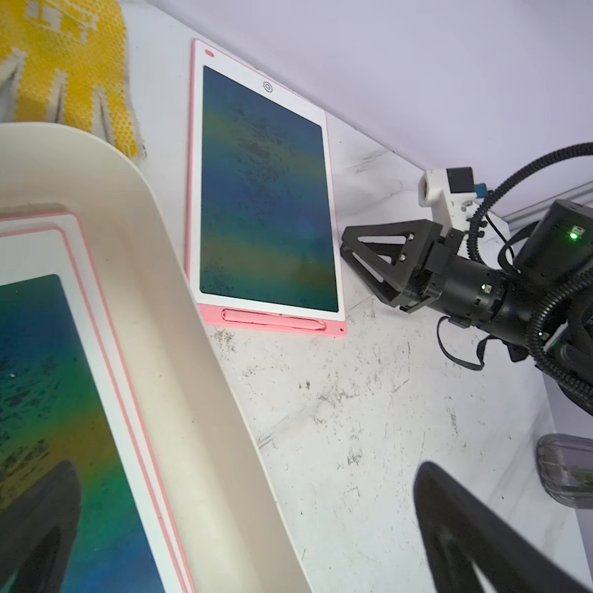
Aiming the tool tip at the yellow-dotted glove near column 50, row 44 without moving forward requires 16.1 centimetres to the left and 13.4 centimetres up.
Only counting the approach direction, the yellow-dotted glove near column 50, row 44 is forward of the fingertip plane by 25.6 centimetres.
